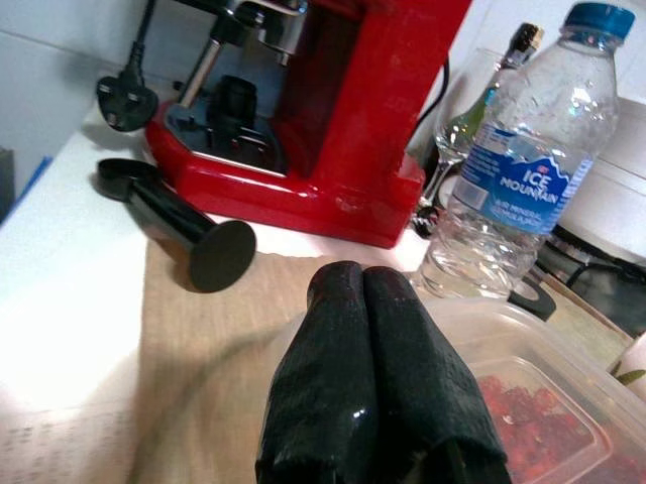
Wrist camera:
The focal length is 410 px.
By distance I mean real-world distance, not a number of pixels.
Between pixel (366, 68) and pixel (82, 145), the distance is 25.0 centimetres.
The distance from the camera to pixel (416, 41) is 30.4 centimetres.
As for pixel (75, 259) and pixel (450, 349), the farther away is pixel (75, 259).
